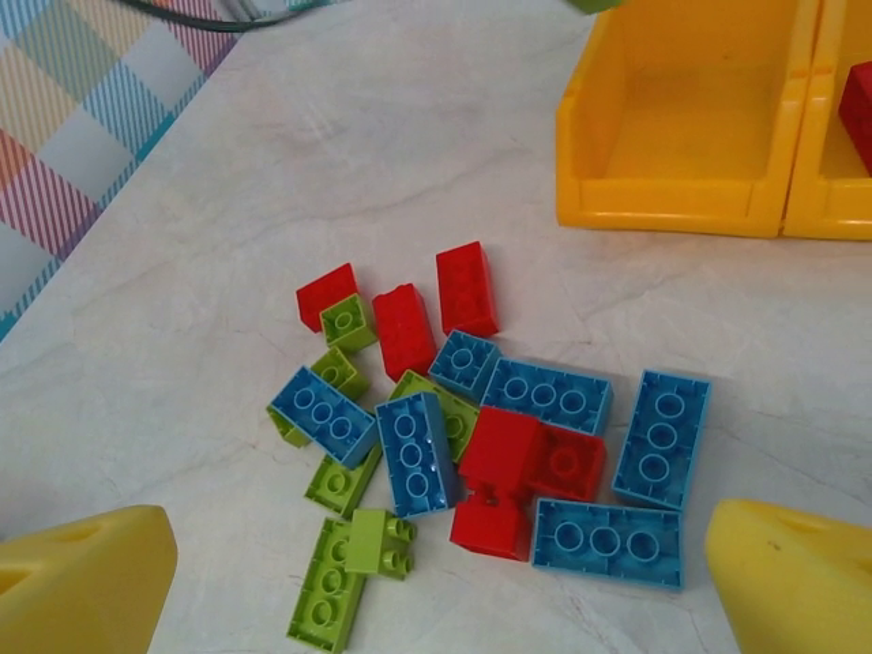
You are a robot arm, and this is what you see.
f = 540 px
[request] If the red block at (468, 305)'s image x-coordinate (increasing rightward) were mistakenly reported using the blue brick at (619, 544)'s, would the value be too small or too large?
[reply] too large
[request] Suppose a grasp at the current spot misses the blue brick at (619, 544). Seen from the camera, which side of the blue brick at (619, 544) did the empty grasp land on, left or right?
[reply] left
